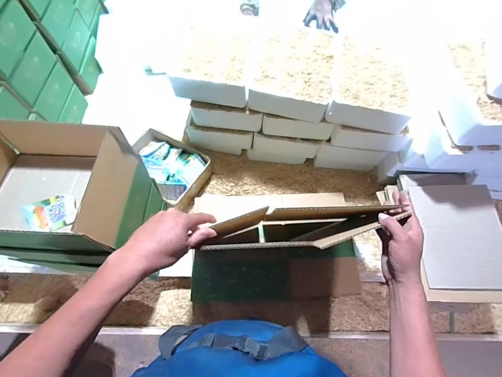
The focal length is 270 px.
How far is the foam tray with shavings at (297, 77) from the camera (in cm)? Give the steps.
Endpoints: (301, 23), (284, 117)
Physical span: about 23.7 cm
Span in the image = sqrt((301 - 284)^2 + (117 - 23)^2) = 96 px
Distance = focal length * physical span / span in the image = 270 * 23.7 / 96 = 66.7 cm
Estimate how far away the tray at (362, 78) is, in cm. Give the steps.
Endpoints: (368, 35), (368, 130)
Physical span: about 22.8 cm
Span in the image = 130 - 35 = 95 px
Distance = focal length * physical span / span in the image = 270 * 22.8 / 95 = 64.8 cm
